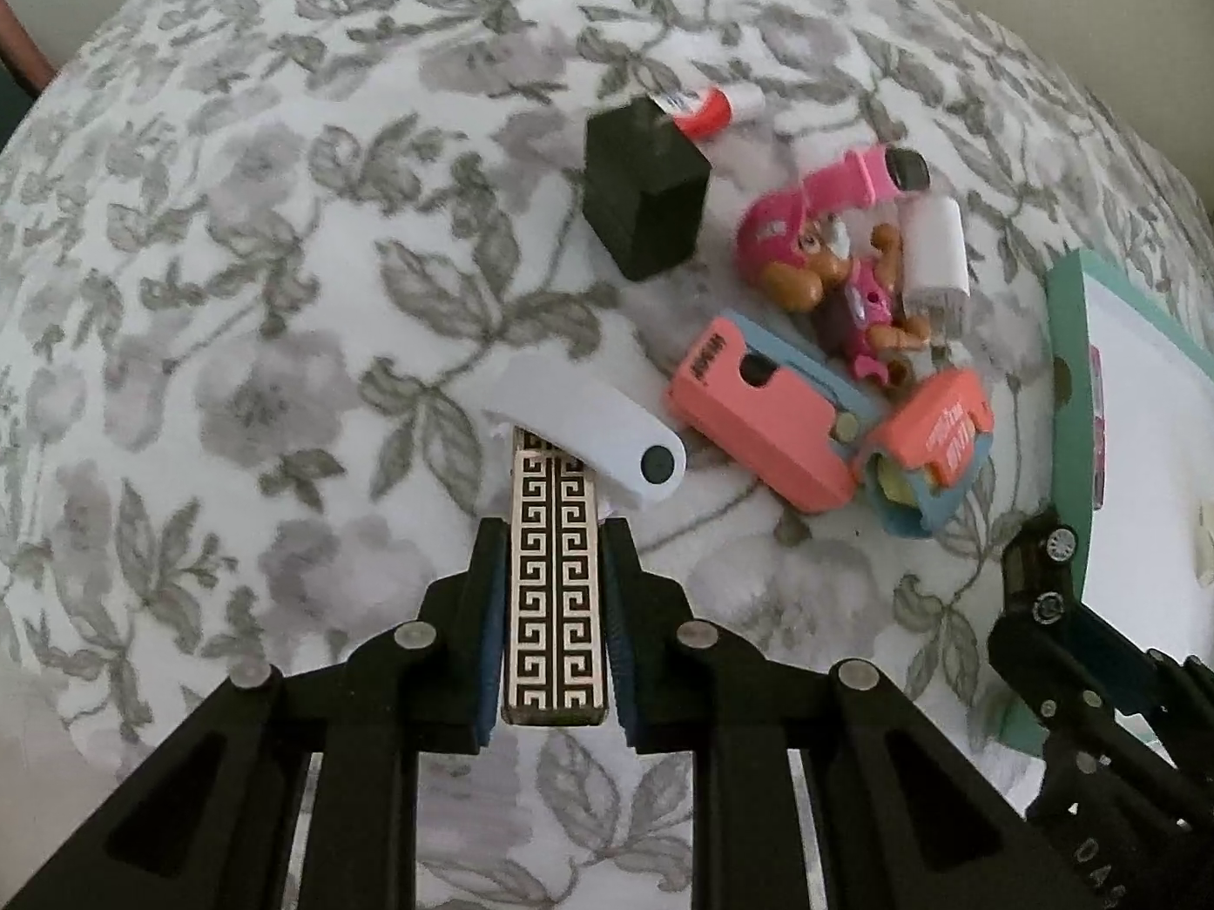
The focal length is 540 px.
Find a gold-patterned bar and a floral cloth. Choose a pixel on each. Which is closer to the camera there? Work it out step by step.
Gold-patterned bar: pixel (556, 682), depth ≈ 8.3 cm
Floral cloth: pixel (223, 308), depth ≈ 20.5 cm
Comparison: 8.3 < 20.5
Answer: gold-patterned bar
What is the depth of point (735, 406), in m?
0.157
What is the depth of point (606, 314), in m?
0.192
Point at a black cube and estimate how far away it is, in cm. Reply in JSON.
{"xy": [644, 175], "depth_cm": 14.9}
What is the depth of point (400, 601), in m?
0.168
